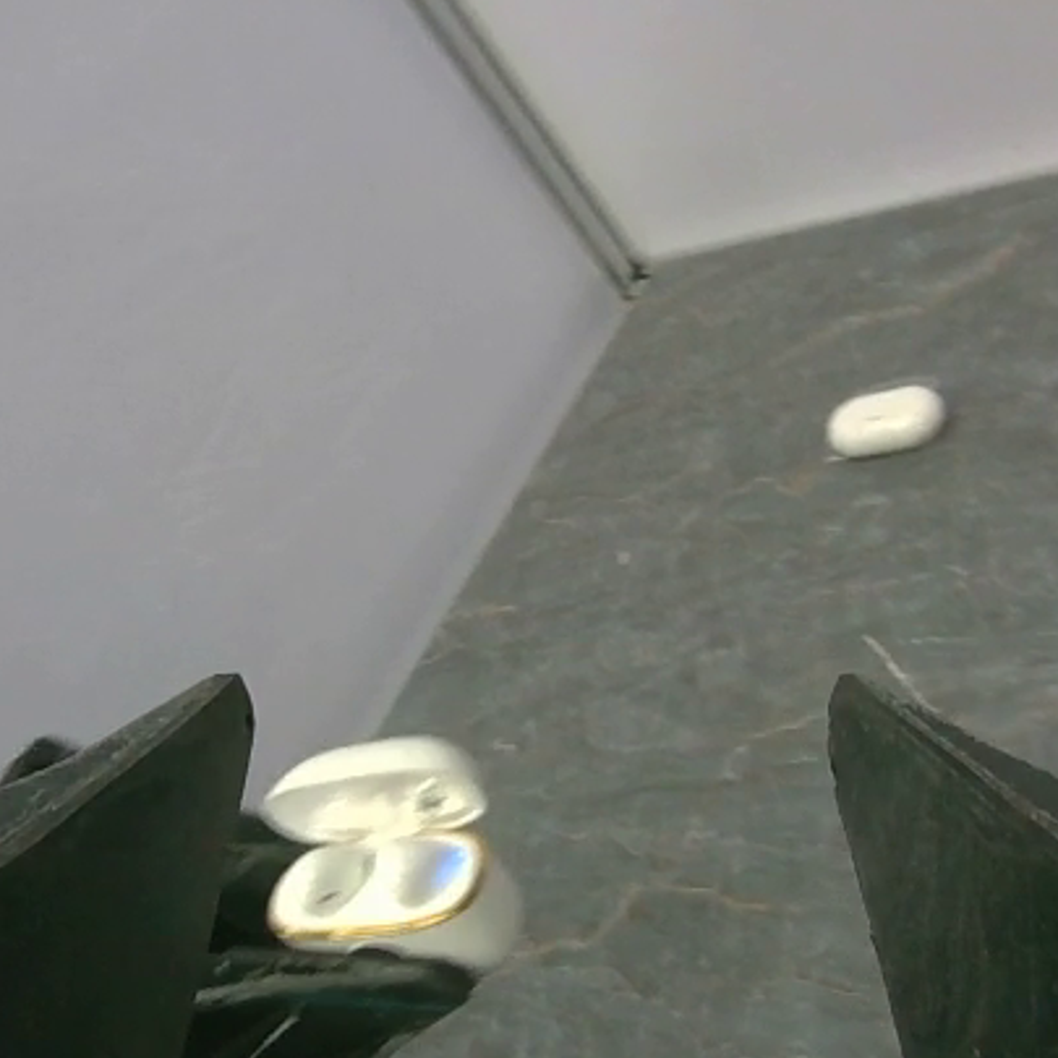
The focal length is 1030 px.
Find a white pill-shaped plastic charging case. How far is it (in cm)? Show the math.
Pixel: (395, 879)
Endpoints: (384, 739), (398, 953)
Apparent size = sqrt((398 - 384)**2 + (953 - 739)**2) = 214 px
Physical size ~ 4.4 cm
Depth = focal length * physical size / apparent size = 1030 * 4.4 / 214 = 21.2 cm
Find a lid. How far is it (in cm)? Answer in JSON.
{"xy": [395, 787], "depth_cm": 22.1}
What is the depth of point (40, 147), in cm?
64.1
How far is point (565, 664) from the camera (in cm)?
65.9
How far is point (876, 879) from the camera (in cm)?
12.9
